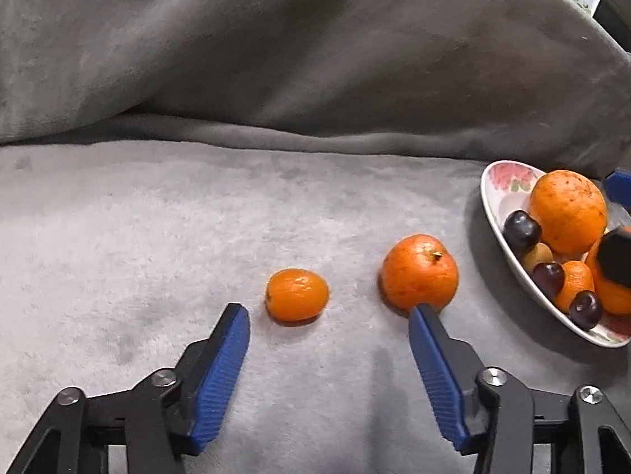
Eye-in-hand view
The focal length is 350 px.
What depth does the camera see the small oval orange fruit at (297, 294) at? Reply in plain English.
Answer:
The camera sees the small oval orange fruit at (297, 294) at a depth of 144 mm.
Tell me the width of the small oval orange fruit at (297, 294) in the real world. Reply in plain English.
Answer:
The breadth of the small oval orange fruit at (297, 294) is about 28 mm.
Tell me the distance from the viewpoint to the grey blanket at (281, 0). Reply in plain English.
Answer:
From the viewpoint of this photo, the grey blanket at (281, 0) is 169 mm away.
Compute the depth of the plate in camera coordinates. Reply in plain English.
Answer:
The photo places the plate at a depth of 259 mm.
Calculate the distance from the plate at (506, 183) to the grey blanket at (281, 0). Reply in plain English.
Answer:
Between the plate at (506, 183) and the grey blanket at (281, 0), the distance is 219 mm.
